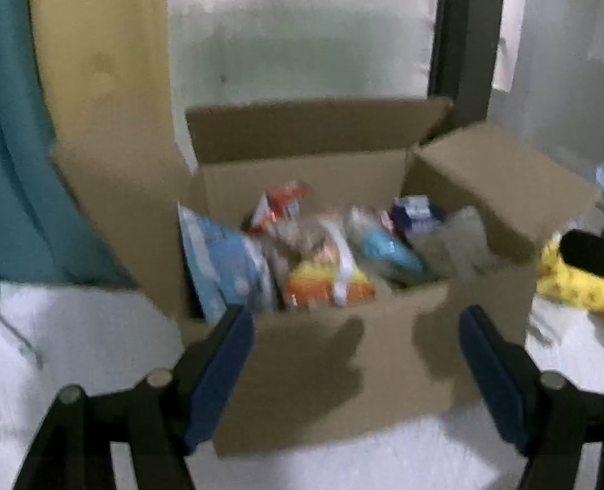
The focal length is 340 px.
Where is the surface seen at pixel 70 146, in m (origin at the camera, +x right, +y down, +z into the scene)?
(-0.135, -0.052, 0.155)

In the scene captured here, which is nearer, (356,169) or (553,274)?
(553,274)

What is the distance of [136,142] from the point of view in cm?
24.0

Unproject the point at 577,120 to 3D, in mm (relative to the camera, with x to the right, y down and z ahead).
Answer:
(425, -192, 372)

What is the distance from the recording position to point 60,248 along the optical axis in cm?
32.9

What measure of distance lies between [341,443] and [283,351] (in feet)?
0.413

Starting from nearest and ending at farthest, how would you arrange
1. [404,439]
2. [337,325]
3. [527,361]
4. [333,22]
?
[527,361]
[337,325]
[404,439]
[333,22]

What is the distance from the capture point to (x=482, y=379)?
8.5cm

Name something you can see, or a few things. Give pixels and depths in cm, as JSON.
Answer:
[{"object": "open cardboard box", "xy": [345, 365], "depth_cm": 19.3}, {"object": "yellow bag", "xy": [577, 286], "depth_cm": 29.0}, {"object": "light blue packet", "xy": [222, 265], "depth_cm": 23.6}, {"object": "orange chips bag", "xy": [328, 282], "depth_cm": 22.4}]

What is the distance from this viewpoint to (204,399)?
3.12 inches

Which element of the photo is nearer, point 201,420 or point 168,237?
point 201,420

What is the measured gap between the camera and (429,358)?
0.207 metres

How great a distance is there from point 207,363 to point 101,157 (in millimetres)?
165

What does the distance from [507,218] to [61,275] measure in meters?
0.517

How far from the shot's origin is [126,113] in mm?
240

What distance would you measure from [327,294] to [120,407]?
164 mm

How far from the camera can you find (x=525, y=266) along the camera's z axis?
8.59 inches

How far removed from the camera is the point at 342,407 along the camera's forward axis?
0.203 meters
